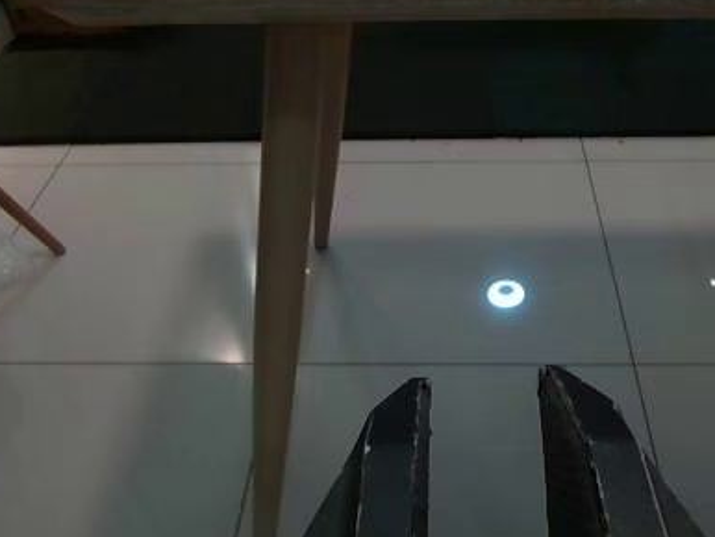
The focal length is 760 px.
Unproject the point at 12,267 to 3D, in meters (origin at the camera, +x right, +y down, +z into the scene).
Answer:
(-0.574, 0.001, 1.322)

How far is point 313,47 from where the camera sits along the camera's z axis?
577mm

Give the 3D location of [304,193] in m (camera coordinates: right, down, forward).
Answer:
(-0.042, -0.062, 0.642)

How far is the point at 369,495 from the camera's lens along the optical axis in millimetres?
79

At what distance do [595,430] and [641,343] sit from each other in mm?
1127

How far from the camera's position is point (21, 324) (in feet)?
4.031

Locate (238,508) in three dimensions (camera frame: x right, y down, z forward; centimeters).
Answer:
(-14.9, 30.5, 96.2)

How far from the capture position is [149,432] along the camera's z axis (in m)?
1.059

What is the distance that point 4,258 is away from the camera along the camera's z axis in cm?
133.3

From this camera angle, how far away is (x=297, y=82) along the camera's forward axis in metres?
0.592

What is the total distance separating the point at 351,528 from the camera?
0.076 metres

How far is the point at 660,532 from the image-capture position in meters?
0.072

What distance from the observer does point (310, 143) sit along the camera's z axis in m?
0.621

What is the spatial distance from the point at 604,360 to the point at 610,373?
0.025 m

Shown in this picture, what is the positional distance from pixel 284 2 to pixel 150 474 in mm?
737
